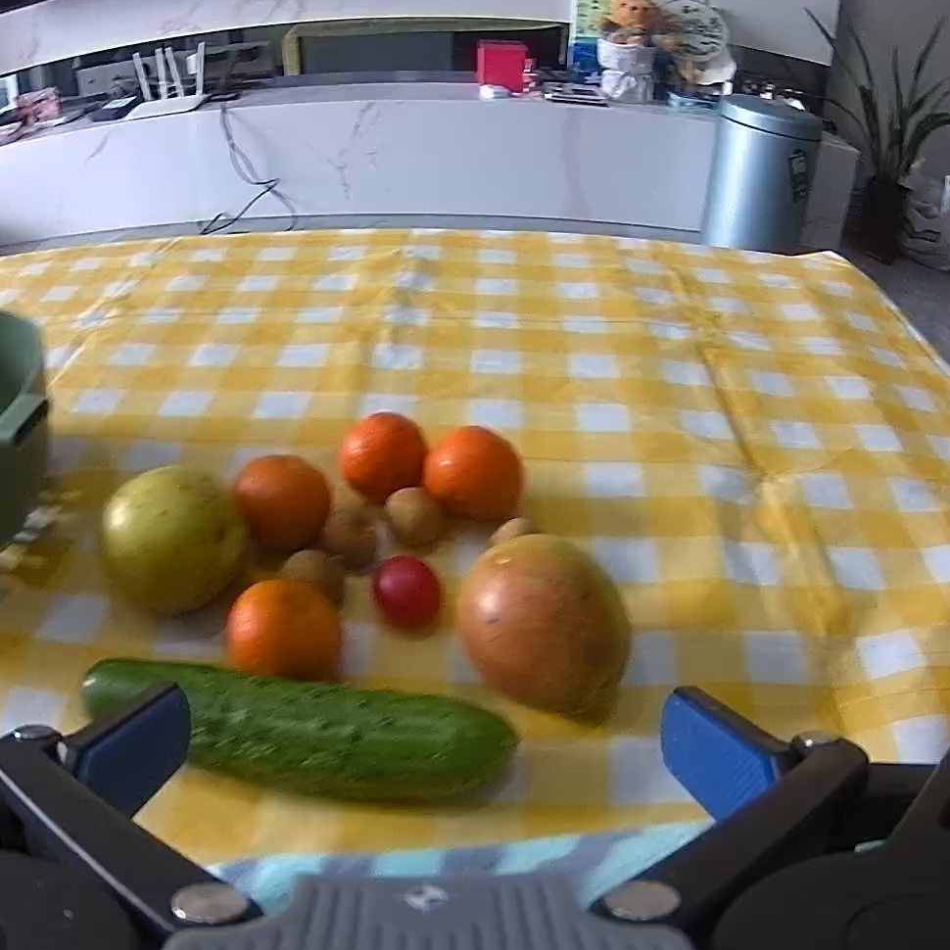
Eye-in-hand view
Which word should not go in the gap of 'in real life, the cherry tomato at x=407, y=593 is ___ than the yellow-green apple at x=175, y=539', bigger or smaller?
bigger
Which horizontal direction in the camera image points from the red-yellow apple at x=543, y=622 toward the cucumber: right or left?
left
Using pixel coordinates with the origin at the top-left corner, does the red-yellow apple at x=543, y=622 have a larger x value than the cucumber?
yes
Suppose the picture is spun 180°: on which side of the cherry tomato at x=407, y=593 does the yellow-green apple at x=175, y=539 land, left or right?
right
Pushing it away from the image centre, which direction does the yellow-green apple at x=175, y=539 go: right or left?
left
